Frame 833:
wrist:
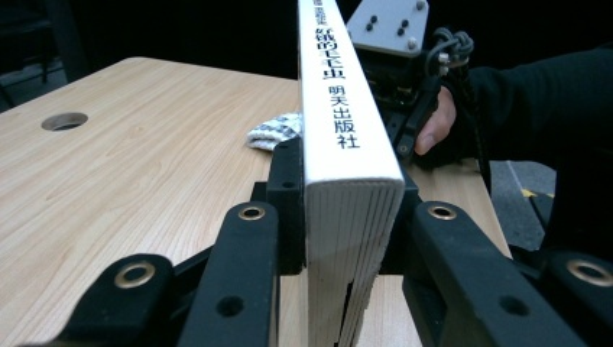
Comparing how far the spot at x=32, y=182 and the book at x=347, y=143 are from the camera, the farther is the spot at x=32, y=182.
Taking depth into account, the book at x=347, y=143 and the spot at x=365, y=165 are 8 millimeters apart.
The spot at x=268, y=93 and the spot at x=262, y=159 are 193 millimeters apart.
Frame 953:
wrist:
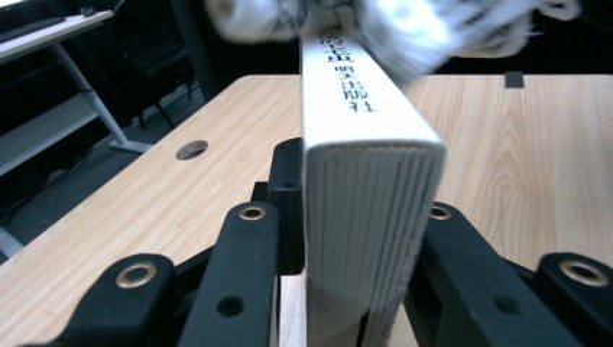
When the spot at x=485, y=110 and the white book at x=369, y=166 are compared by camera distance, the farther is the spot at x=485, y=110.
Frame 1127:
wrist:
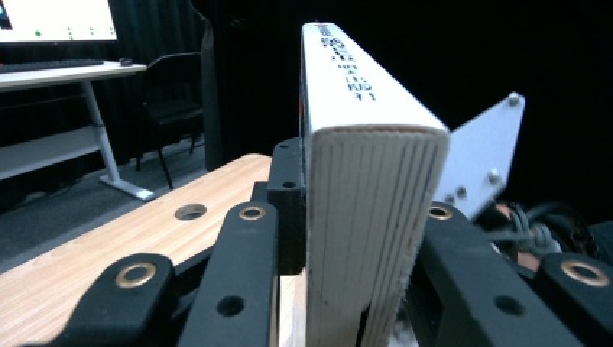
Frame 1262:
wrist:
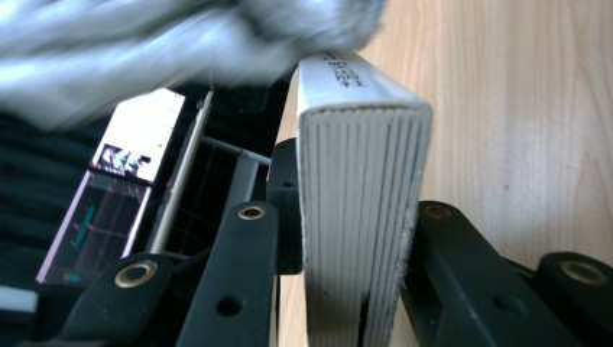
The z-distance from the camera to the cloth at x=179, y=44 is 97 millimeters.
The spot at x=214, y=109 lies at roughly 2260 millimeters from the camera.
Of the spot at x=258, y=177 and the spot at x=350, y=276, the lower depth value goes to the spot at x=350, y=276.
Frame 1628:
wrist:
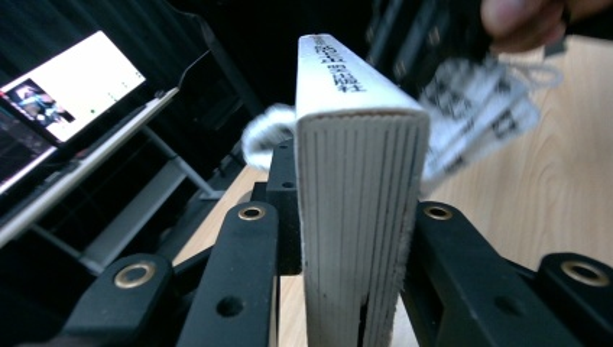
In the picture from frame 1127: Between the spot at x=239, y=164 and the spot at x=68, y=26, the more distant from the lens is the spot at x=68, y=26.
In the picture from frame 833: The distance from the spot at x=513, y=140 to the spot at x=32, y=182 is 496 millimeters.
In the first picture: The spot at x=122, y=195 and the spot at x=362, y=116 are 288 millimeters apart.
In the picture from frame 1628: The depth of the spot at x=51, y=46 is 1673 millimeters.
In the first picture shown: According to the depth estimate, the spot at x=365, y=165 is 67 millimeters from the camera.
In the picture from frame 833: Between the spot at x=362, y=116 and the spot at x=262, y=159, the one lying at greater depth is the spot at x=262, y=159.
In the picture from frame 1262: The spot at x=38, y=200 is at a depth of 1632 millimeters.
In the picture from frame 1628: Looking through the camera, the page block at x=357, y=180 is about 57 millimeters away.
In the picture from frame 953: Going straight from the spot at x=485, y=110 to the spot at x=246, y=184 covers 309 millimeters.
